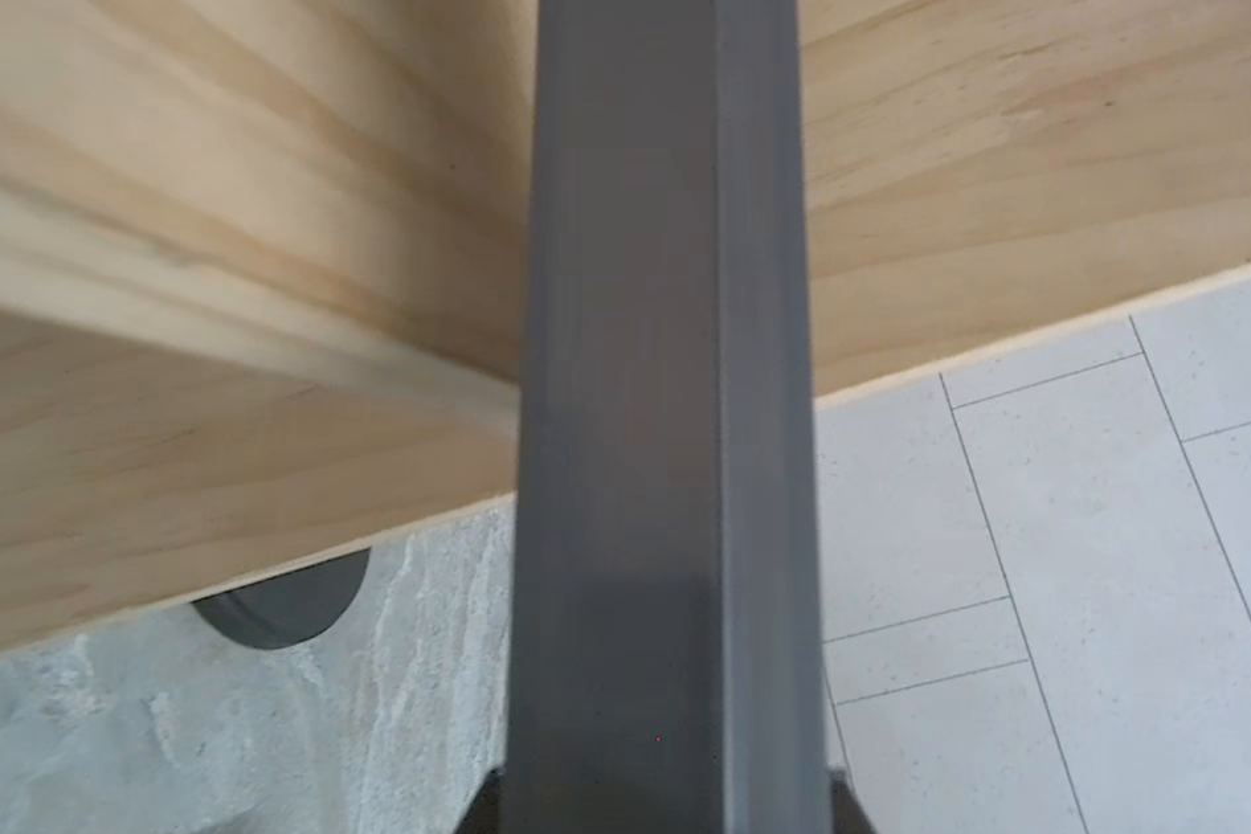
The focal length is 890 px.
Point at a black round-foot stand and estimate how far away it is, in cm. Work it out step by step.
Pixel: (264, 614)
Endpoints: (218, 630), (359, 588)
Size in pixels = √((359 − 218)² + (630 − 588)²) = 147 px
Actual size ≈ 6.0 cm
Distance from the camera = focal length × actual size ÷ size in pixels = 890 × 6.0 ÷ 147 = 36.3 cm
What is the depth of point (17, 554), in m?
0.23
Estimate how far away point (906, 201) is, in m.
0.17
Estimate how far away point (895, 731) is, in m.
0.60
